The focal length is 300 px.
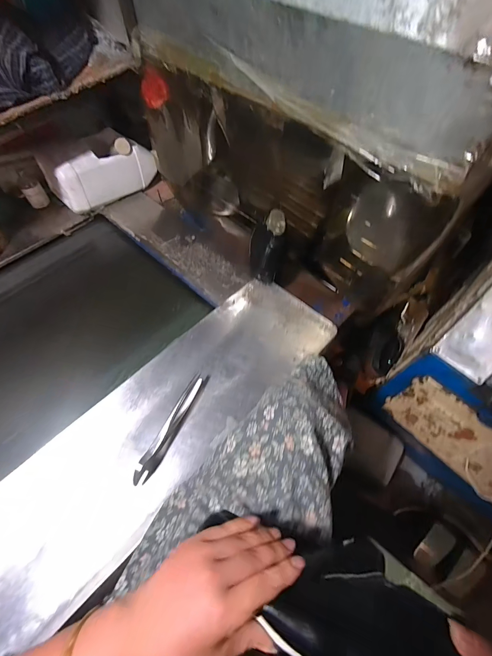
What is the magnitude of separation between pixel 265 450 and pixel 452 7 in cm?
54.0

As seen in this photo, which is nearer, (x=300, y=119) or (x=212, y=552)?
(x=212, y=552)

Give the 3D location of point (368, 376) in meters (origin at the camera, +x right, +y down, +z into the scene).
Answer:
(0.395, 0.157, 0.972)

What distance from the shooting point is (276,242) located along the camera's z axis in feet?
2.127

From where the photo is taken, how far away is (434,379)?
79.4cm

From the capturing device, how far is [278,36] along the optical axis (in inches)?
17.77

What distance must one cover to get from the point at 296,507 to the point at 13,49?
913 millimetres

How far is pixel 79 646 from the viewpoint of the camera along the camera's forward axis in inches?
9.51

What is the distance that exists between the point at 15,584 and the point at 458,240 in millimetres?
1813

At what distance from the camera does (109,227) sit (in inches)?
33.56

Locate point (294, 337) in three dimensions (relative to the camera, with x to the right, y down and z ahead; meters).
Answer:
(0.098, 0.020, 0.615)

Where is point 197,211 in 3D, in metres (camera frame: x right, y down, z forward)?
(-0.145, -0.348, 0.901)

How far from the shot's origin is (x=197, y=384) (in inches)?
22.29

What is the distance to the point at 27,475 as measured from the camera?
1.560ft

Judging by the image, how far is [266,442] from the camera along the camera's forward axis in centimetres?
39.2

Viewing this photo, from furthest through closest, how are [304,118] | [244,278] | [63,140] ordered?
[63,140] → [244,278] → [304,118]

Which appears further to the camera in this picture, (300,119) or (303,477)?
(300,119)

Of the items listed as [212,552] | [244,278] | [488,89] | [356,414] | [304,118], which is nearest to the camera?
[212,552]

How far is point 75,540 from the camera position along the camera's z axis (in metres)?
0.447

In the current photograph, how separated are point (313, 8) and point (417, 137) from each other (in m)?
0.217

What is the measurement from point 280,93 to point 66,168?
0.536 meters

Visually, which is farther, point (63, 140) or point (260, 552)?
point (63, 140)

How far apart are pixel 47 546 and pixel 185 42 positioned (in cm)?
89.4
